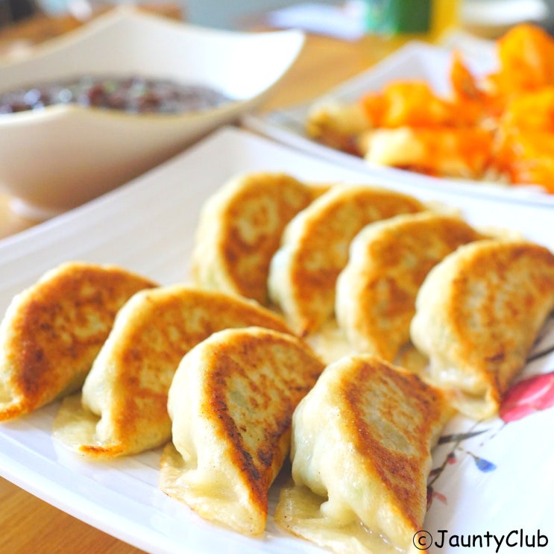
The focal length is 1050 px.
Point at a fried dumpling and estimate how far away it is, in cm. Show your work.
Position in the image: (148, 367)
Edges: (71, 448), (219, 294)
Span in pixels = √((219 - 71)² + (448 - 294)²) = 214 px
Actual span ≈ 7.5 cm
Depth = focal length · actual span / span in pixels = 1050 · 7.5 / 214 = 36.8 cm
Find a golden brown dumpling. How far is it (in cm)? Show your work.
Position in the image: (235, 423)
Edges: (206, 518), (263, 329)
Span in pixels = √((263 - 206)² + (518 - 329)²) = 197 px
Actual span ≈ 6.4 cm
Depth = focal length · actual span / span in pixels = 1050 · 6.4 / 197 = 34.1 cm
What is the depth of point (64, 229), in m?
0.453
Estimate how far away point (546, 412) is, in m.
0.361
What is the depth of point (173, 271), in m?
0.469
